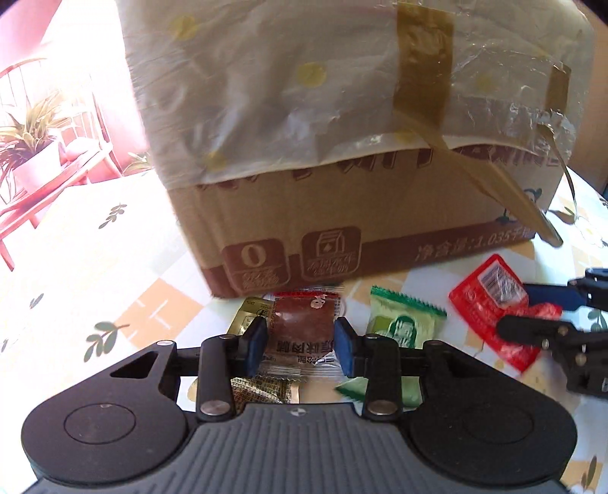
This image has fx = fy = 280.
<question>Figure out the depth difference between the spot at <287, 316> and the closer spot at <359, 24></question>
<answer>Depth difference is 0.087 m.</answer>
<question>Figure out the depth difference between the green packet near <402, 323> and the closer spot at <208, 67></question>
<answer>Depth difference is 0.069 m.</answer>
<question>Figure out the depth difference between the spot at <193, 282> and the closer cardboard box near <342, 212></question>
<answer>Depth difference is 0.058 m.</answer>
